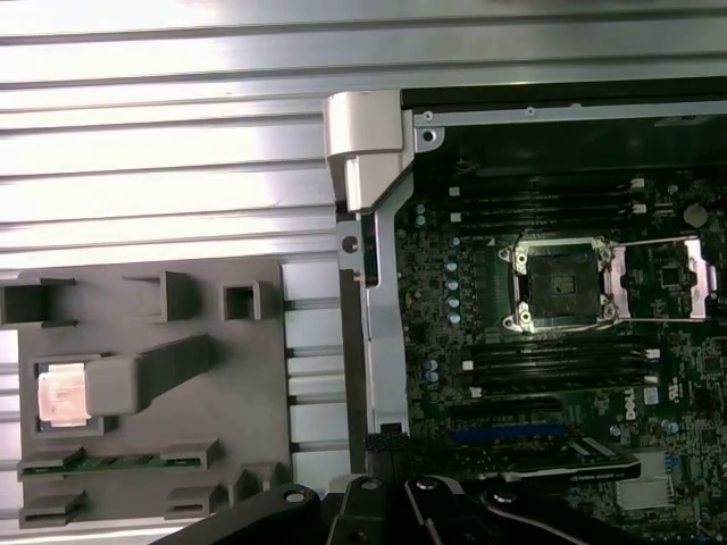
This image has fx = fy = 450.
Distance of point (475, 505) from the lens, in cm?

I'd estimate 10.7 cm.

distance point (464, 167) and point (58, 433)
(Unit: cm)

About 37.8 cm, straight-line.

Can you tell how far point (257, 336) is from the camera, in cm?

I'd estimate 37.4 cm.

